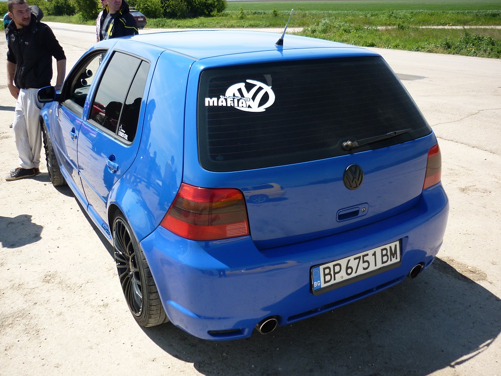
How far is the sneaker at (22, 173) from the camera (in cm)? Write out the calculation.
Opposite edges: (5, 177), (35, 170)
Actual size across the line of sight ~ 30.3 cm
Size in the image = sqrt((35 - 5)**2 + (177 - 170)**2) = 31 px
Focal length ~ 480 px
Depth = focal length * actual size / size in the image = 480 * 30.3 / 31 = 469.2 cm
